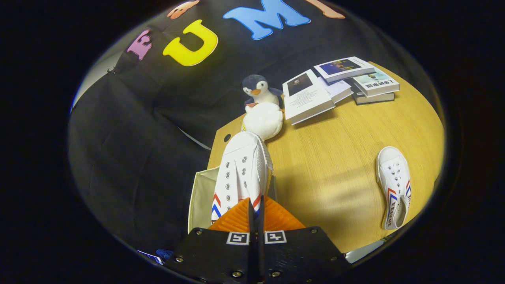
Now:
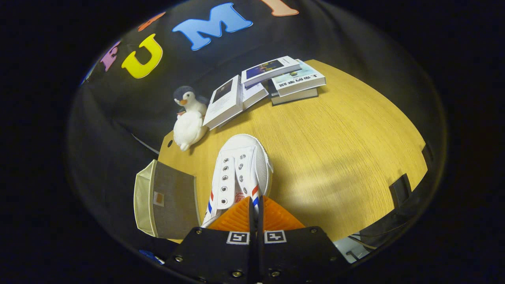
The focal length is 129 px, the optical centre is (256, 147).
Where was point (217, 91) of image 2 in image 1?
[288, 84]
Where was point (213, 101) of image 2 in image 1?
[289, 94]
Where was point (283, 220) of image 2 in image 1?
on the gripper
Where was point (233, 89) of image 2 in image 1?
[317, 83]
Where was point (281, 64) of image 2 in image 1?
[357, 65]
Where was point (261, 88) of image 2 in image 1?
[348, 86]
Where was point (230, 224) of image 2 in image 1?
on the gripper
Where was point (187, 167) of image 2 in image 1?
hidden
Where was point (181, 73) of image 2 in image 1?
[242, 63]
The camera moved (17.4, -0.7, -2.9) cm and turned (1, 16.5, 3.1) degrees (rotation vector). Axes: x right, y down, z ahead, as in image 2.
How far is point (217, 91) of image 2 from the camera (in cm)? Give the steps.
Match in image 1: (288, 84)
Lens distortion: too large to triangulate
Depth by eye ≈ 56.6 cm
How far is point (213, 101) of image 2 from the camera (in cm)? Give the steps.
Match in image 1: (289, 94)
Lens distortion: too large to triangulate
Depth by eye ≈ 51.9 cm
